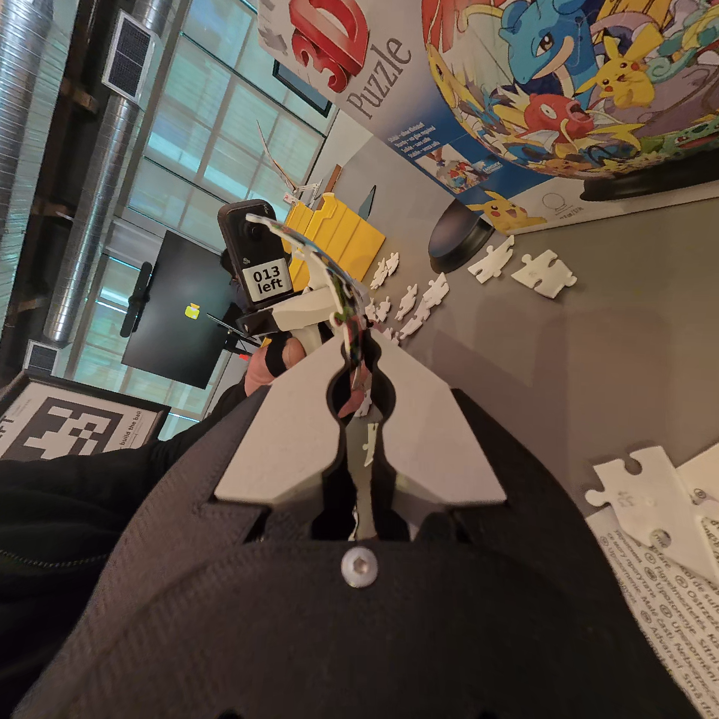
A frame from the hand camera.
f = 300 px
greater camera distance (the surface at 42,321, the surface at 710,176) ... The surface at 42,321.
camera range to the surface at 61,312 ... 143.6 inches.
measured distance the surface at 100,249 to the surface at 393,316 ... 194.3 inches.
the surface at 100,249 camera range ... 148.9 inches.
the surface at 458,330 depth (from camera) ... 9.2 inches.
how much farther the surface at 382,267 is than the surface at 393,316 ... 3.1 inches.
